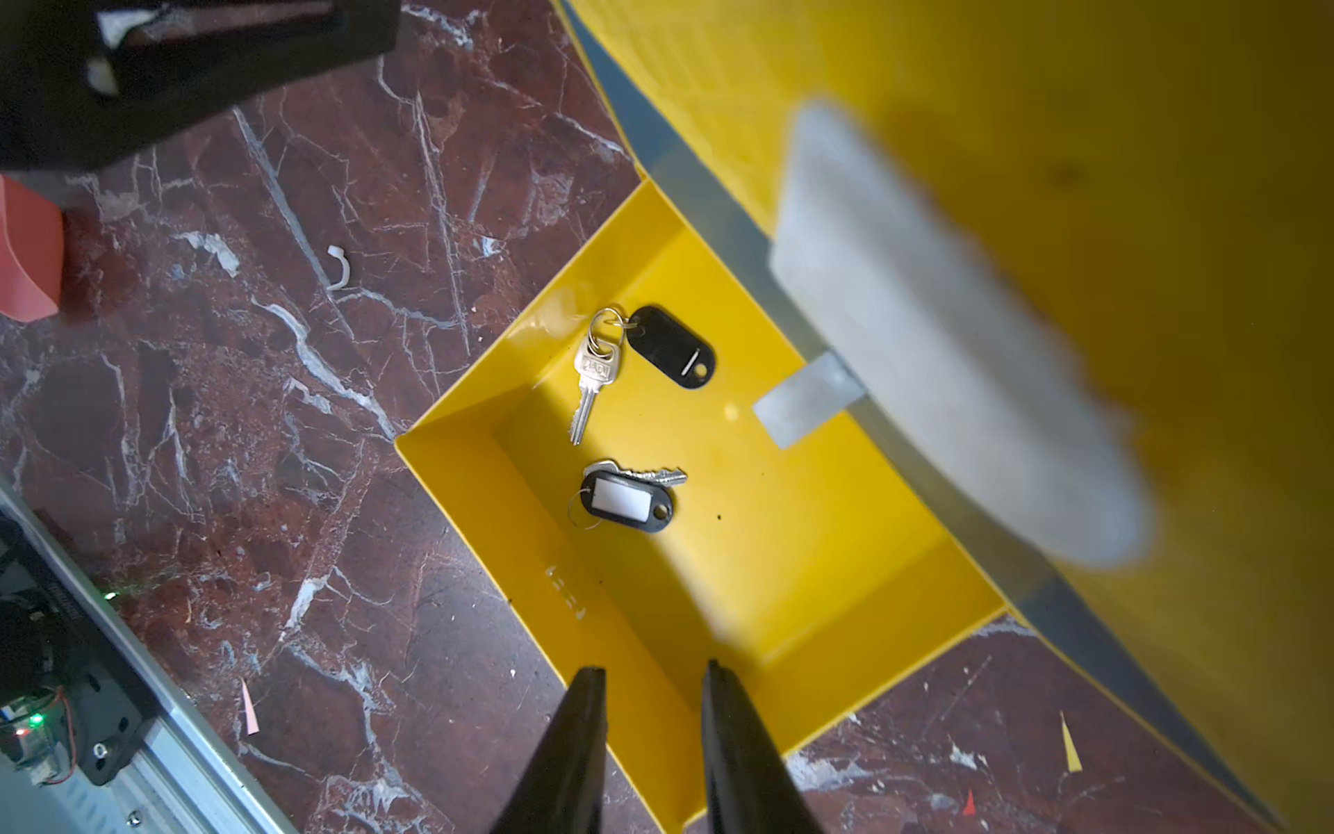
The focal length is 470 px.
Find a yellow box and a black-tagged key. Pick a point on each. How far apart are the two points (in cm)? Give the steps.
Yellow box: at (803, 575), depth ≈ 22.3 cm
Black-tagged key: at (660, 337), depth ≈ 23.0 cm
Gap across the image ≈ 12.6 cm
Depth gap = 23.0 - 22.3 = 0.7 cm
Total distance = √(gap across the image² + depth gap²) = √(12.6² + 0.7²) = 12.6 cm
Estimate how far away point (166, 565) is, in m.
0.310
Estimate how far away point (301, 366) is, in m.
0.283
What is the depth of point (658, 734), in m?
0.204
